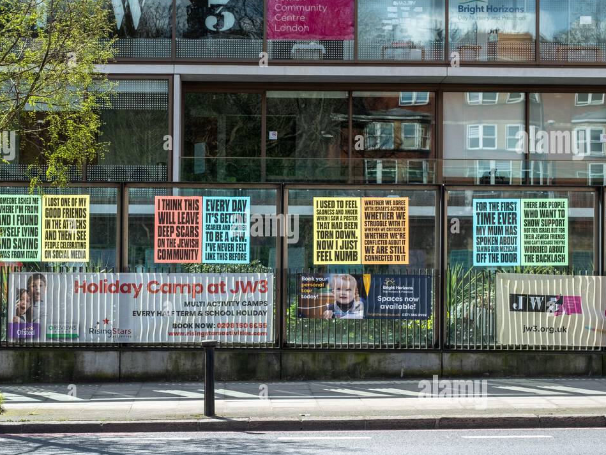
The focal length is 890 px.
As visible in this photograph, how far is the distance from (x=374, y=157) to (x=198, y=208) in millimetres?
5589

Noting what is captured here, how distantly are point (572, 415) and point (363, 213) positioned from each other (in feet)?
16.9

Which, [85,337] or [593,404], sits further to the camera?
[85,337]

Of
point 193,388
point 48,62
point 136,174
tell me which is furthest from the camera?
point 136,174

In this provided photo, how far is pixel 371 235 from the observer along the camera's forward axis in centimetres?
1507

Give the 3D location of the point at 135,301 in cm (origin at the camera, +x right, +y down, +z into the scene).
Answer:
(-280, 123, 1477)

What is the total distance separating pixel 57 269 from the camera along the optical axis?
1473 cm

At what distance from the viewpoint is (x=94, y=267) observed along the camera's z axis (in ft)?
48.6

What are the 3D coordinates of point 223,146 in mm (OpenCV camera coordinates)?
(-1677, -1709, 18947)

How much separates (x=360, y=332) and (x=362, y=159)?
3.44 metres

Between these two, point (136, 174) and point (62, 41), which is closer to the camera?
point (62, 41)

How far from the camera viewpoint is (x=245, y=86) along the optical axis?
62.2 feet

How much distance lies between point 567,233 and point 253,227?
210 inches

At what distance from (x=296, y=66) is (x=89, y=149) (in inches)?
251

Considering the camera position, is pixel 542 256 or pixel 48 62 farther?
pixel 542 256

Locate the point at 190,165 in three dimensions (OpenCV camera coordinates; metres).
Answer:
(-2.06, -1.14, 16.33)

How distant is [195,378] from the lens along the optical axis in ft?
48.2

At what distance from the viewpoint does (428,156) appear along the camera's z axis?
64.3 ft

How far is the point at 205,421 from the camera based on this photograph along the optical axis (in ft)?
35.9

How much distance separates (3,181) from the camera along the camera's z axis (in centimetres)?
1481

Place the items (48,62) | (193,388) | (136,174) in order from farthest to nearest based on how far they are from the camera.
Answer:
(136,174) > (193,388) > (48,62)

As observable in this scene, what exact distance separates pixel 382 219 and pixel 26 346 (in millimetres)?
6297

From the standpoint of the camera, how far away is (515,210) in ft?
50.4
